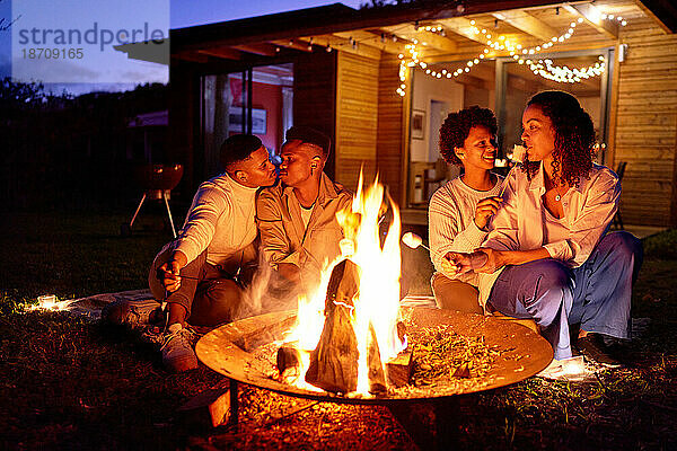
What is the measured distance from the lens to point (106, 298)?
4453mm

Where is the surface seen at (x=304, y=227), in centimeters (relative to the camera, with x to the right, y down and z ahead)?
(-19, 1, 343)

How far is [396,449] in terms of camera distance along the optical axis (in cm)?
206

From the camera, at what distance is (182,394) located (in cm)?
267

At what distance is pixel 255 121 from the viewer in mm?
17391

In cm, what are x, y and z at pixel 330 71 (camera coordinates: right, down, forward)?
(-15, -270, 1066)

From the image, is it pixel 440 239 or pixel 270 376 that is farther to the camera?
pixel 440 239

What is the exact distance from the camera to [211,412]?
219cm

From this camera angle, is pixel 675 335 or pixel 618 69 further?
pixel 618 69

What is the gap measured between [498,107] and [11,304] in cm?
824

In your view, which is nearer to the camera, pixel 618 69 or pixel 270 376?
pixel 270 376

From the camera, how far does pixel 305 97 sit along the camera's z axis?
11.1 metres

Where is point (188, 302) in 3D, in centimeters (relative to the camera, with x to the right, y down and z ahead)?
(-77, 40, 312)

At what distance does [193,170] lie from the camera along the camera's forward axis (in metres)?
12.8

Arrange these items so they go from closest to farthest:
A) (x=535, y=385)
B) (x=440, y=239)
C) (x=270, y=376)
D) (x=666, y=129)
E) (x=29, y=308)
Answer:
(x=270, y=376)
(x=535, y=385)
(x=440, y=239)
(x=29, y=308)
(x=666, y=129)

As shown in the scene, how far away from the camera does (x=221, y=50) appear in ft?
36.8

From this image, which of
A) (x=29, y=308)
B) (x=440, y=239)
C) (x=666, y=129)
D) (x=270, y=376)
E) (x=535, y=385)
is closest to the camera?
(x=270, y=376)

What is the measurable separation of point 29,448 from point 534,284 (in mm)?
2124

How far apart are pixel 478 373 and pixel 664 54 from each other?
8.47 metres

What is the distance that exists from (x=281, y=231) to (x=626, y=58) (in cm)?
775

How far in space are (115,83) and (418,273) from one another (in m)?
19.0

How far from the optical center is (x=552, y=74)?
1056 cm

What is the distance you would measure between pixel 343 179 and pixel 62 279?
248 inches
